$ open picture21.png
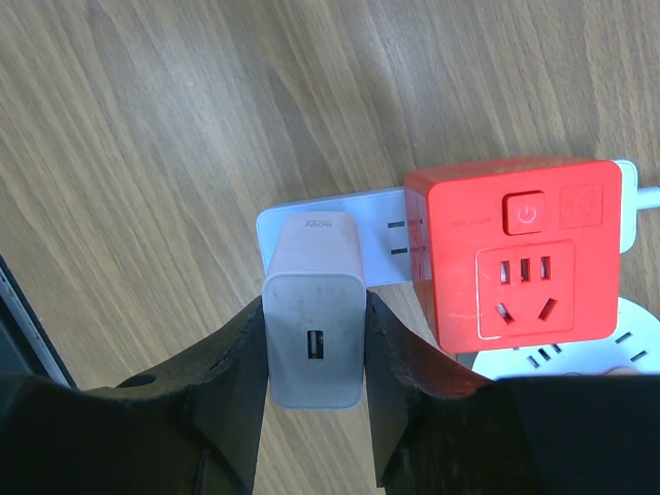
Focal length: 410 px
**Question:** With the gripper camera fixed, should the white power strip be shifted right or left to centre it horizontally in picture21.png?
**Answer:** left

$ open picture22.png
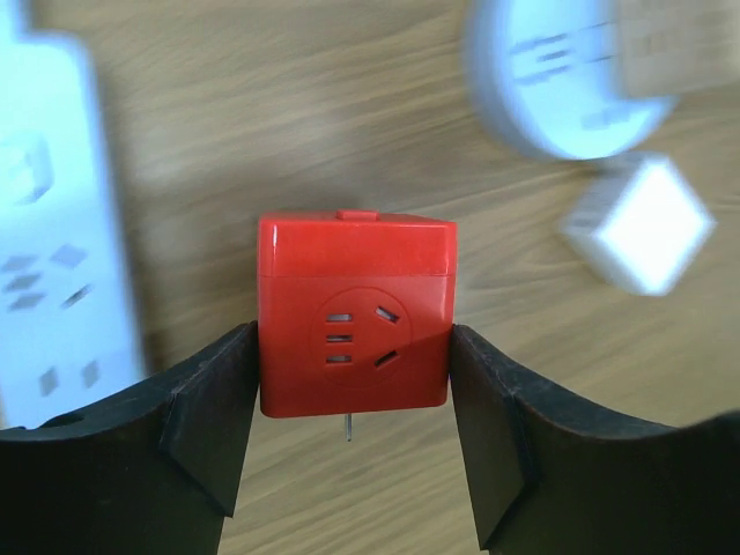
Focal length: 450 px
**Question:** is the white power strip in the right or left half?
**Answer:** left

